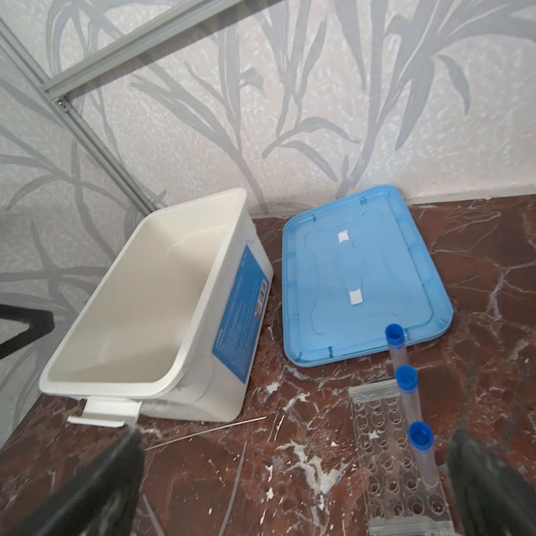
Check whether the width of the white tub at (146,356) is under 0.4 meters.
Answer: Yes
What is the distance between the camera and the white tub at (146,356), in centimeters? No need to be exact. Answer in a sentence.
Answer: The camera is separated from the white tub at (146,356) by 52 centimeters.
